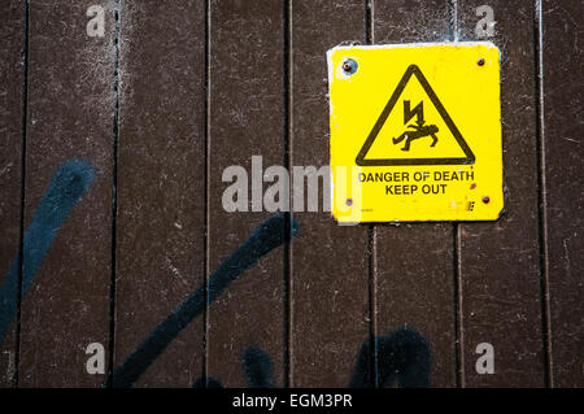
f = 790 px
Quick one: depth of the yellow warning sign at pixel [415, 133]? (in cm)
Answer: Around 91.7 centimetres
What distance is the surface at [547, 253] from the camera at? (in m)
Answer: Around 0.913 metres
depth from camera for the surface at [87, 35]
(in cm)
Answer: Around 95.1 centimetres
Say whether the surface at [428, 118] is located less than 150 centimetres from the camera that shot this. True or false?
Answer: True
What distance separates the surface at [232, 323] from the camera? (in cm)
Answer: Around 92.4 centimetres
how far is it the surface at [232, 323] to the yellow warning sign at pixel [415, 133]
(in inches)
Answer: Around 12.1 inches
